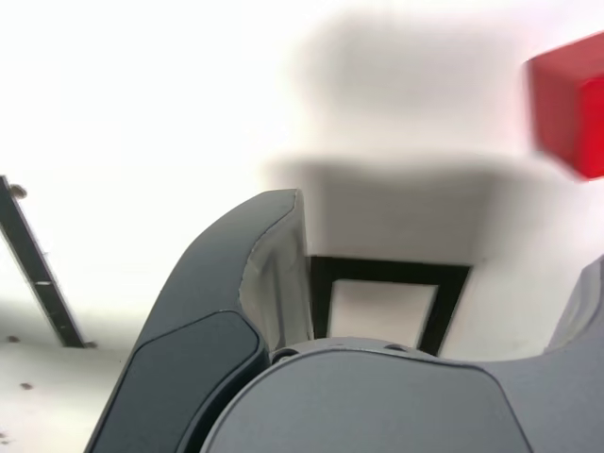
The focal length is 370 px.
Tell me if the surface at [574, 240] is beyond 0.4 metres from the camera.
no
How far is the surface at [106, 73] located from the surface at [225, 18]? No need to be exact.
0.06 metres
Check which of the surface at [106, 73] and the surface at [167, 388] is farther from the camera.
the surface at [106, 73]
